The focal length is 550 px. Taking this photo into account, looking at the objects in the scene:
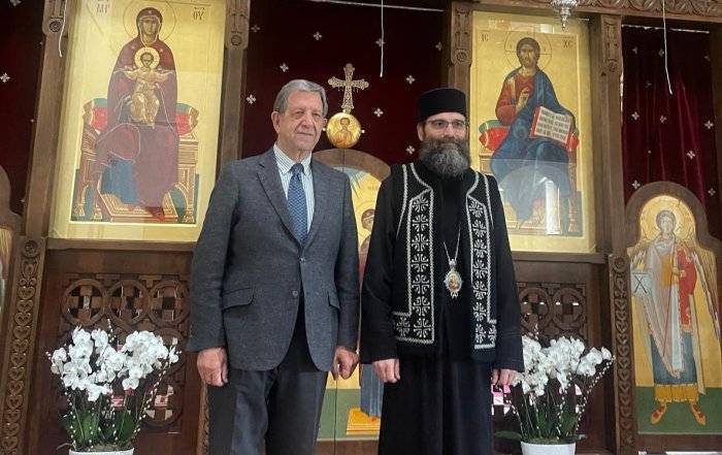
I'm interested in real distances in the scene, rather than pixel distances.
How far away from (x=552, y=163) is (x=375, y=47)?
1565 mm

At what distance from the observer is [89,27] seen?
134 inches

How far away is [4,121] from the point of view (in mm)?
3689

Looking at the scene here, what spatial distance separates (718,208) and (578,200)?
134 centimetres

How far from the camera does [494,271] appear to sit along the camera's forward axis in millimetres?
2066

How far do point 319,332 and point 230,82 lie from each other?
2.06 meters

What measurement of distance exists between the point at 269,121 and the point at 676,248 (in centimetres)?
298

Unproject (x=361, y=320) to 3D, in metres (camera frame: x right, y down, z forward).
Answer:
(0.00, 0.34, 2.04)

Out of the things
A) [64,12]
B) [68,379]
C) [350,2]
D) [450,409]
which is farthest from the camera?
[350,2]

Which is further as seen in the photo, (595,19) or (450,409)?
(595,19)

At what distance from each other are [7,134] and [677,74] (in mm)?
4860

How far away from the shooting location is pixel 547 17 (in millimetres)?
3746

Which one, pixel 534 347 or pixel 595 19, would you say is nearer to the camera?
pixel 534 347

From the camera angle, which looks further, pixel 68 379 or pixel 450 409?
pixel 68 379

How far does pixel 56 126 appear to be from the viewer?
317cm

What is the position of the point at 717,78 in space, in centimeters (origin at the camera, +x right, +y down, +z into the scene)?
(260, -108, 402)

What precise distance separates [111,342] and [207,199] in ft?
3.16

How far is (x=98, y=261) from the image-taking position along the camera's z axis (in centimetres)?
315

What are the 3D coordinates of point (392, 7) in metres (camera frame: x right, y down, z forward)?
(0.23, -1.64, 4.11)

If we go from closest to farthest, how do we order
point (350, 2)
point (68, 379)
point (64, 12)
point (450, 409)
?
point (450, 409) → point (68, 379) → point (64, 12) → point (350, 2)

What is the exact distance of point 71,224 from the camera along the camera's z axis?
3172mm

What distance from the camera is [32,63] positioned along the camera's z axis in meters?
3.76

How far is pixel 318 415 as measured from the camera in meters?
1.79
